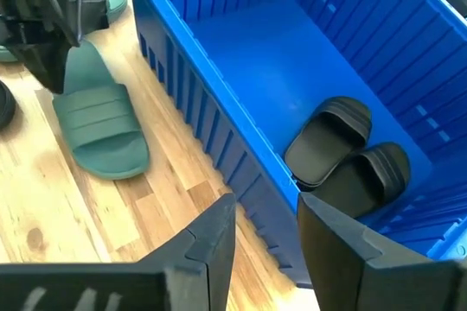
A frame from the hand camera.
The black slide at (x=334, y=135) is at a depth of 51 cm.
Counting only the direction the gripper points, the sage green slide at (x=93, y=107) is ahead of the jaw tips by 30 cm.
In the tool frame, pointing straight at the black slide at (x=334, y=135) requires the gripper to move down.
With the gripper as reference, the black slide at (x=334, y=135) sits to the right.
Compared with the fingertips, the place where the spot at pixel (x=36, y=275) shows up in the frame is lower.
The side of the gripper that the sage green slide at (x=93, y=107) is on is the left.
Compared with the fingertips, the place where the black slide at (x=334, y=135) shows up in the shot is higher.
